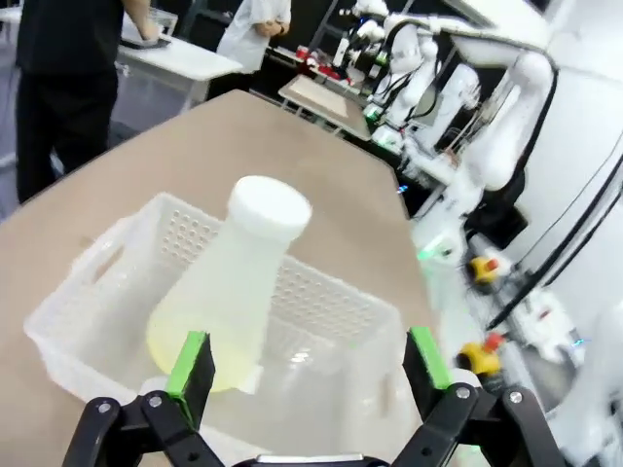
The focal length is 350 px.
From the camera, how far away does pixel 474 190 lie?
1006 millimetres

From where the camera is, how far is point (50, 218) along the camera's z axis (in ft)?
1.037

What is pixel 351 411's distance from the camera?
12.64 inches

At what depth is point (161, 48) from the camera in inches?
46.10

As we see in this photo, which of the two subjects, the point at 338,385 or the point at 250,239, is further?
the point at 338,385

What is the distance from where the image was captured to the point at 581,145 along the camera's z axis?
7.994 ft

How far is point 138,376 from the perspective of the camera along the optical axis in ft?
0.822

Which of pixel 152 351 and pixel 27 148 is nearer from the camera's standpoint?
pixel 152 351

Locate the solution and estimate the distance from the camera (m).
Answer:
(231, 326), 0.247 m

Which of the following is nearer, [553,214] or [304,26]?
[553,214]

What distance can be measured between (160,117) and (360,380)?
259.6 centimetres

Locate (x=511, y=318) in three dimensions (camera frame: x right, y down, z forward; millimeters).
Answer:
(659, 259, 1006)

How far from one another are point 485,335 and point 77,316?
3.207 ft

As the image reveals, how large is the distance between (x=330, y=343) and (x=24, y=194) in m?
1.263

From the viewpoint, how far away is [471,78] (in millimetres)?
3231

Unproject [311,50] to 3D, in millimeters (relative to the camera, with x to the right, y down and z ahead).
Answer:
(17, -2556, 4305)

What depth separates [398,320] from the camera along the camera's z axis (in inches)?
14.28

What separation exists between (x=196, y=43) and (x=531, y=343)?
526.3 centimetres
